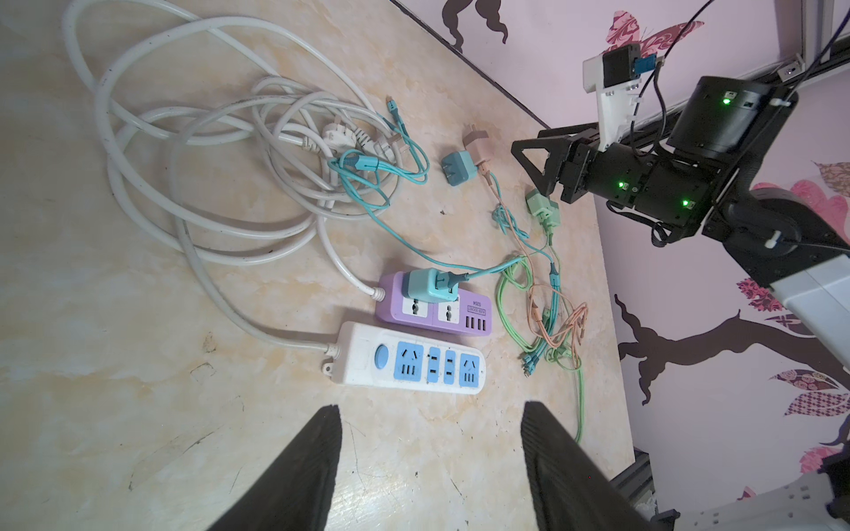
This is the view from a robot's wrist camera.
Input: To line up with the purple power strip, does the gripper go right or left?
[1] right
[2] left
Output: [1] right
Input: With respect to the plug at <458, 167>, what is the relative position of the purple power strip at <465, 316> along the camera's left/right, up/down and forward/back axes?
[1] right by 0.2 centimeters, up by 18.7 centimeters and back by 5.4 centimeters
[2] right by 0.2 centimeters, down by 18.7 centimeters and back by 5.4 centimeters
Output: [2] right by 0.2 centimeters, down by 18.7 centimeters and back by 5.4 centimeters
